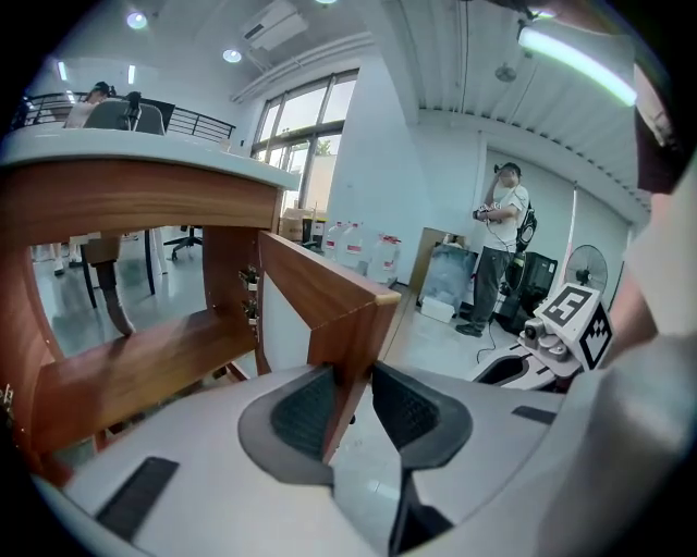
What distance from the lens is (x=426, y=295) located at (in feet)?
6.138

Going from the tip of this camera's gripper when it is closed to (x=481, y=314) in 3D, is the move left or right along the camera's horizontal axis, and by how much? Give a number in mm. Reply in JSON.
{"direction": "right", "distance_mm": 1311}

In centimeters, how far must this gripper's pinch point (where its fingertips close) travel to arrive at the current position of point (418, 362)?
102.6

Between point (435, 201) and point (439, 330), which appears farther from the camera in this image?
point (435, 201)

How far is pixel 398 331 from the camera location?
112.8 cm

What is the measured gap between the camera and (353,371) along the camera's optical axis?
9.3 cm

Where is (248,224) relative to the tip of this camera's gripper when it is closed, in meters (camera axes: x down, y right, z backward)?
(-0.142, -0.172, -0.122)

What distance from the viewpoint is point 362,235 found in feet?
6.498

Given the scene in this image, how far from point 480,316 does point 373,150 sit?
9.439 feet

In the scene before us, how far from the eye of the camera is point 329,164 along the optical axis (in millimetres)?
3036

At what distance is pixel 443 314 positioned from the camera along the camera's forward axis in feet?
5.277

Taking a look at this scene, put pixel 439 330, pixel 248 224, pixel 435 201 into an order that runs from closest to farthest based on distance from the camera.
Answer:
pixel 248 224 → pixel 439 330 → pixel 435 201

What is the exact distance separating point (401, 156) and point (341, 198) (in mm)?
1215

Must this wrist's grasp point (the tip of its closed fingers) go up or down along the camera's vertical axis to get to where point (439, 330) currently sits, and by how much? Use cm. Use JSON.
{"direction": "down", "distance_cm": 42.7}

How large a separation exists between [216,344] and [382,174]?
2878 mm

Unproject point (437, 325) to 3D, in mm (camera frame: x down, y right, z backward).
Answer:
(459, 853, -1497)

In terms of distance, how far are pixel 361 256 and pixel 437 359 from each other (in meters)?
1.440

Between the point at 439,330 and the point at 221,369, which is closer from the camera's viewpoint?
the point at 221,369

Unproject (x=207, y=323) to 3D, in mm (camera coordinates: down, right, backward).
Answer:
(115, -376, -342)

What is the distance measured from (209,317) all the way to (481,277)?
197.8 cm

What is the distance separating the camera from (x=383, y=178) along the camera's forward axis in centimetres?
236.3

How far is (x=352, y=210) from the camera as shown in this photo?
8.703 ft

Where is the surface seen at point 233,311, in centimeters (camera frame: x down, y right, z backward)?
(8.5, -31.2, -37.9)

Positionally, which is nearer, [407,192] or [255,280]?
[255,280]

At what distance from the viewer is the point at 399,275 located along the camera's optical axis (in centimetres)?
251.9

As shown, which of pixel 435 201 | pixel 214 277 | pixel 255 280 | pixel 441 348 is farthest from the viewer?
pixel 435 201

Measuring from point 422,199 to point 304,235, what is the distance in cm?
200.6
